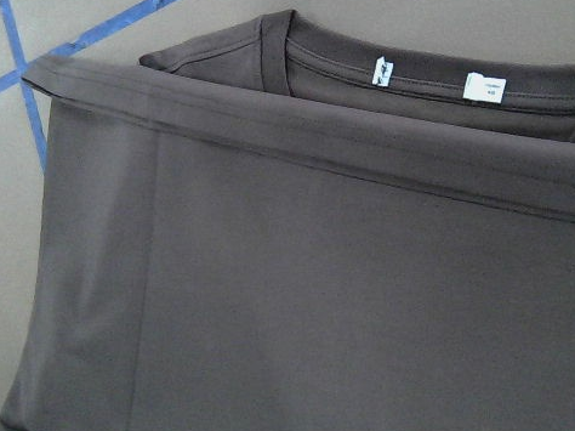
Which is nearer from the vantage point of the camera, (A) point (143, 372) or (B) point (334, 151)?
(B) point (334, 151)

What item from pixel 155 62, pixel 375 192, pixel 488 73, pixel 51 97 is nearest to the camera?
pixel 488 73

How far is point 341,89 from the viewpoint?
0.309m

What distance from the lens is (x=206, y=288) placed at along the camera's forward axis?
353 millimetres

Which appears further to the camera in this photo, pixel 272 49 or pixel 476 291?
pixel 272 49

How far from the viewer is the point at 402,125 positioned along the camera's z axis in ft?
0.947

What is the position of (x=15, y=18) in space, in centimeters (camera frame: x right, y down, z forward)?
(-19.3, -14.0, 40.9)

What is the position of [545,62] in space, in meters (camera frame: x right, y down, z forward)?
(0.125, -0.074, 0.262)

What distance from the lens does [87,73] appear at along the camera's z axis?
1.248 feet

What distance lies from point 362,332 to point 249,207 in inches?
3.84

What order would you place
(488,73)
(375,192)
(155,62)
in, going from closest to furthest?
1. (488,73)
2. (375,192)
3. (155,62)

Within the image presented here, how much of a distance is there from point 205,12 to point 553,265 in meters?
0.244

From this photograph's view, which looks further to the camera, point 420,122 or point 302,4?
point 302,4

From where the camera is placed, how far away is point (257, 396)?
34.4 centimetres

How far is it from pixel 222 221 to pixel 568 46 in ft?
0.695

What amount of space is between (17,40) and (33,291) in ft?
0.589

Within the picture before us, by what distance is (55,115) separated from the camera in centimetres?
39.6

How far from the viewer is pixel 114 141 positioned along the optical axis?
0.376 m

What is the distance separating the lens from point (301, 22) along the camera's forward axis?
31.4cm

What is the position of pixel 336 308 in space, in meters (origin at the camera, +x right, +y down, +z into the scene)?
(0.028, 0.053, 0.319)

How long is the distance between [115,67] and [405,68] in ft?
0.630

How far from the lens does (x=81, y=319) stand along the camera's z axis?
0.399m

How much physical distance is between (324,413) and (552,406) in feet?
0.406
